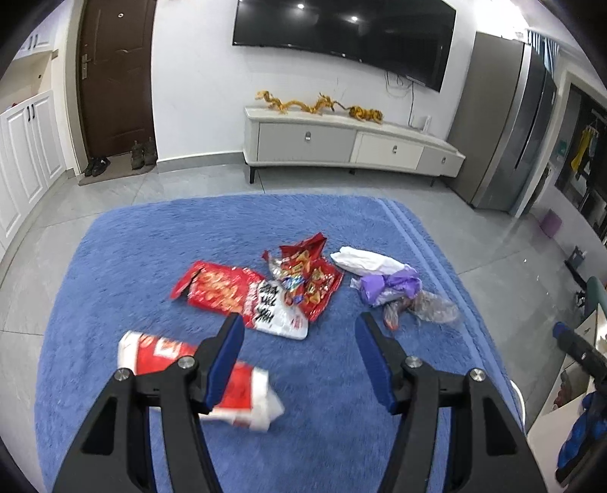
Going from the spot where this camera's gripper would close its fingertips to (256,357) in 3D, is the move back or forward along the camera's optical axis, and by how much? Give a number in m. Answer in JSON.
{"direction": "forward", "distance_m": 0.067}

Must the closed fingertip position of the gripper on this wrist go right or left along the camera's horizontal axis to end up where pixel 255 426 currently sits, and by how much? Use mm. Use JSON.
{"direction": "left", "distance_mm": 32}

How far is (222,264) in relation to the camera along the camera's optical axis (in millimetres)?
268

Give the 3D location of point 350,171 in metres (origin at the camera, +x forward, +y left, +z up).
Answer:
(1.613, -0.368, 0.618)

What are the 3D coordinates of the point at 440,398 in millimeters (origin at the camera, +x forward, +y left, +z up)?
(61, -50, -51)

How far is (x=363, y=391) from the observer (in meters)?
0.18

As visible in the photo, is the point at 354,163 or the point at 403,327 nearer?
the point at 403,327

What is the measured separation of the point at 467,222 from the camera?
4.739 feet

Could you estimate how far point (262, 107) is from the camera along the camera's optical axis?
46.64 inches

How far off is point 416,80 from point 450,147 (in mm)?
661

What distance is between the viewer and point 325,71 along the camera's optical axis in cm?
112.2

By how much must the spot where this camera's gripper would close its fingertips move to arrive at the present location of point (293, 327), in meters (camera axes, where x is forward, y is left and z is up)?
(0.090, 0.006, -0.035)

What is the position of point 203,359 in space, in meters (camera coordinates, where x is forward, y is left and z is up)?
(0.077, 0.037, -0.039)

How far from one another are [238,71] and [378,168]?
3.668 ft

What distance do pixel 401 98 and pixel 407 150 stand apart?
1.495ft

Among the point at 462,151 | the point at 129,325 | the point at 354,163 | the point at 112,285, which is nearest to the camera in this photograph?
the point at 129,325

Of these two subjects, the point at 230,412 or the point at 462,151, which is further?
the point at 462,151

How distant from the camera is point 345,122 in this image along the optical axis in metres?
1.19

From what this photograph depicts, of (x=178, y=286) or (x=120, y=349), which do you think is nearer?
(x=120, y=349)

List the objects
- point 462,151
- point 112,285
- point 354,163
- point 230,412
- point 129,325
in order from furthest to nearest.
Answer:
point 462,151 → point 354,163 → point 112,285 → point 129,325 → point 230,412

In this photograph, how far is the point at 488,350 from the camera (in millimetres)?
218

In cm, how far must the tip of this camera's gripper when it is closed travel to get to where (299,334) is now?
9.5

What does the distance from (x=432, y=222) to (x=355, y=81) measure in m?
1.08

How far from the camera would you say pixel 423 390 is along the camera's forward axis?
0.06 metres

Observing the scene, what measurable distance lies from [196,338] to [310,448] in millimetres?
146

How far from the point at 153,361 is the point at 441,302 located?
0.930 feet

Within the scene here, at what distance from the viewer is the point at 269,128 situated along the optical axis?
1.09 meters
